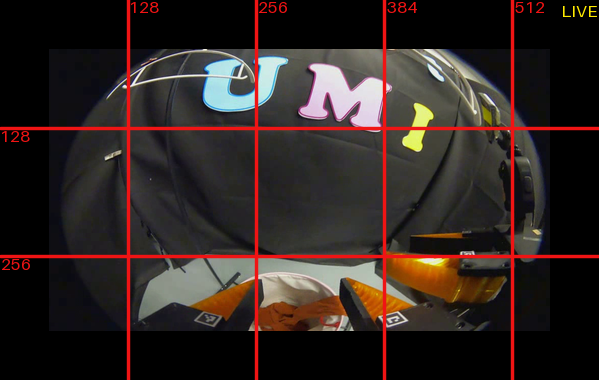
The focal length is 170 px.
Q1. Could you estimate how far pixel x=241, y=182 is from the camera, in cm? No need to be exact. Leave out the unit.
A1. 61

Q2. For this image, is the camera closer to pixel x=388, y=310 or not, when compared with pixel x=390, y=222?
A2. yes

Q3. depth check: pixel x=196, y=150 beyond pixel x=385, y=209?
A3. no

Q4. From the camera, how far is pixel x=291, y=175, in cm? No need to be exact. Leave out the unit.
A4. 61

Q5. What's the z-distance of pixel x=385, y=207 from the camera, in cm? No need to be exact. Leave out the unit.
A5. 70

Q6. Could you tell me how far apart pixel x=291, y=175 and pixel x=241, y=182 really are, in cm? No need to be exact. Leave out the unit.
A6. 20

